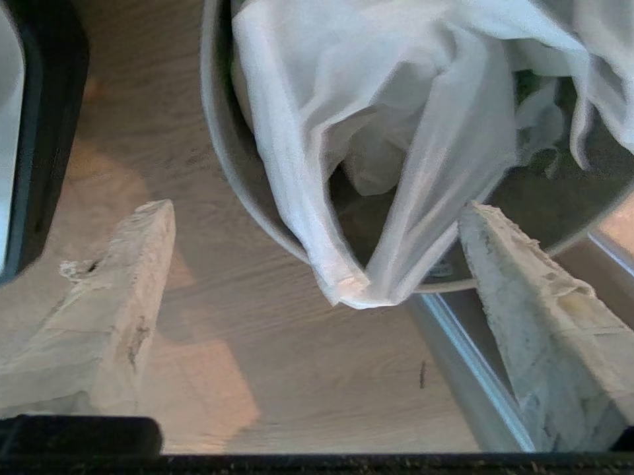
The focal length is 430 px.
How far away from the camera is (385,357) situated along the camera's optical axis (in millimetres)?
656

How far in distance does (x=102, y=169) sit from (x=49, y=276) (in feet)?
0.577

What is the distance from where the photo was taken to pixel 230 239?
1.744 feet

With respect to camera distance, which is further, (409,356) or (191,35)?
(409,356)

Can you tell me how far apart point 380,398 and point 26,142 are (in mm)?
632

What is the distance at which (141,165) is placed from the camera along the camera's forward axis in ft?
1.550

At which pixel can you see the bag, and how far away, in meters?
(352, 284), 0.186 meters

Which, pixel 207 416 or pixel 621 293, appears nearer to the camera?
pixel 621 293

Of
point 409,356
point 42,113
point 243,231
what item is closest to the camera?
point 42,113

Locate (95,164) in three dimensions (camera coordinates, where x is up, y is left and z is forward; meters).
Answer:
(0.083, 0.253, 0.468)

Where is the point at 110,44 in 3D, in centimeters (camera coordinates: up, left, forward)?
(19.2, 20.6, 41.0)

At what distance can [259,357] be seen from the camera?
0.633m

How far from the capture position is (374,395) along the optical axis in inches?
27.44

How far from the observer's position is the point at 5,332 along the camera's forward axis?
56.5 cm

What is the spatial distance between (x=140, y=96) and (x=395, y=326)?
0.449 metres

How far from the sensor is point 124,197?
49.0cm

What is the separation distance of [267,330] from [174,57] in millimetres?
375

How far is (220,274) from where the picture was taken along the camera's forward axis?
55.5 centimetres
